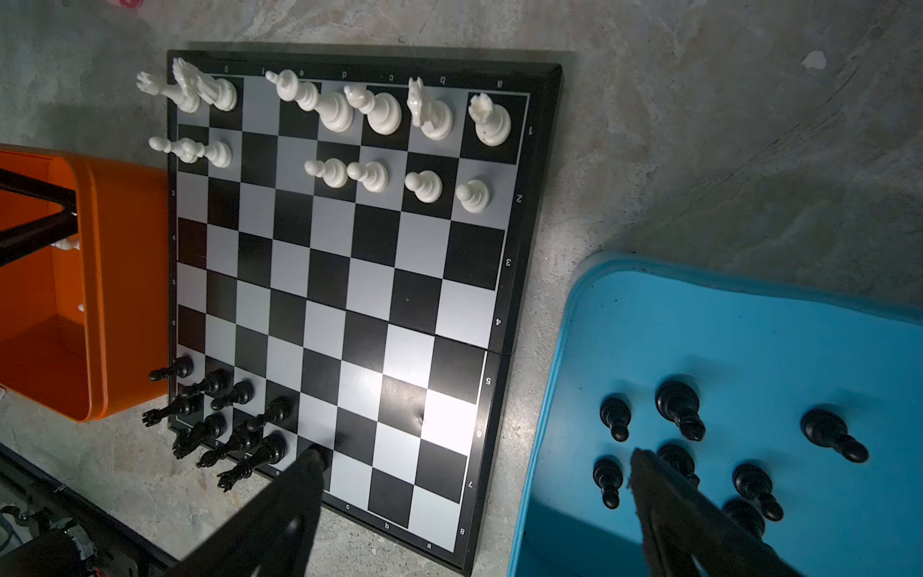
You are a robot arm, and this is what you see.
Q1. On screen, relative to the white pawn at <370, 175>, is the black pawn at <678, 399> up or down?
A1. down

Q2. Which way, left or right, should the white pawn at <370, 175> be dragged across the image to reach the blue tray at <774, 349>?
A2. right

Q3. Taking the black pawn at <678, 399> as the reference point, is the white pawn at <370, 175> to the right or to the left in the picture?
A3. left

